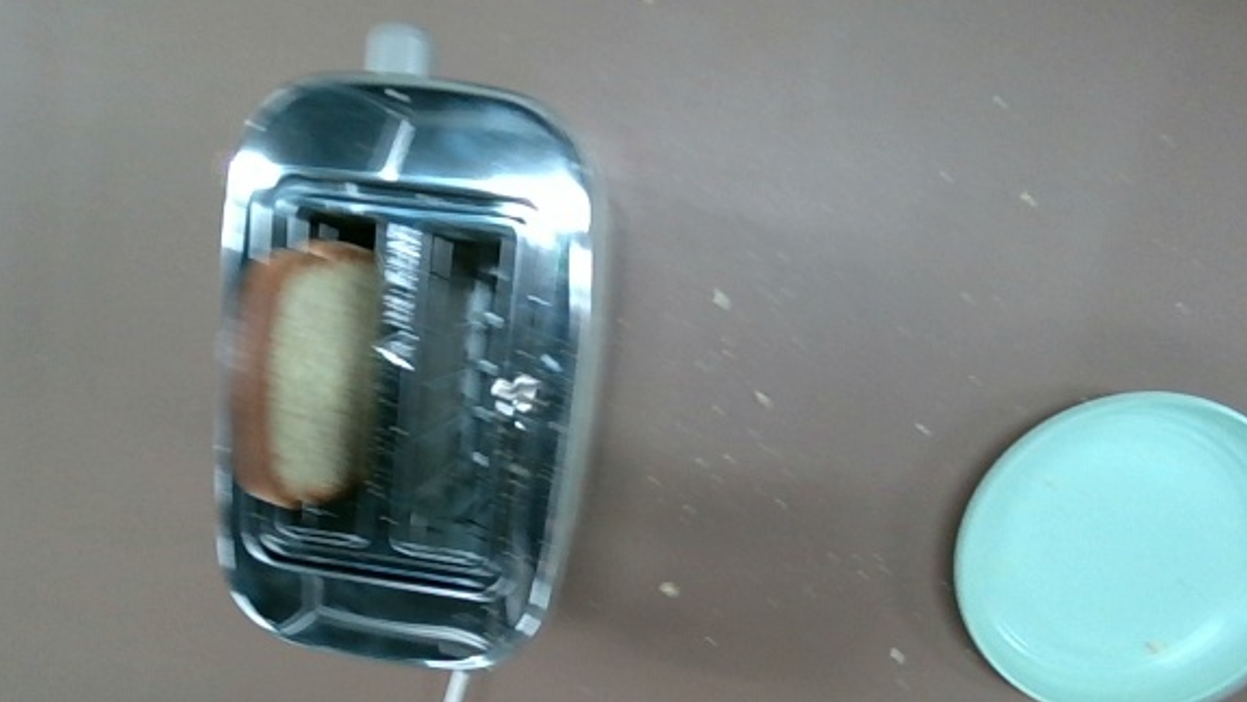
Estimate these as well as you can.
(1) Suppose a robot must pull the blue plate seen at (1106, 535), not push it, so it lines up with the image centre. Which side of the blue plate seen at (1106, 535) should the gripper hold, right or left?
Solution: left
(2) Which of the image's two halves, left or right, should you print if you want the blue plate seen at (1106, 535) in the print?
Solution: right
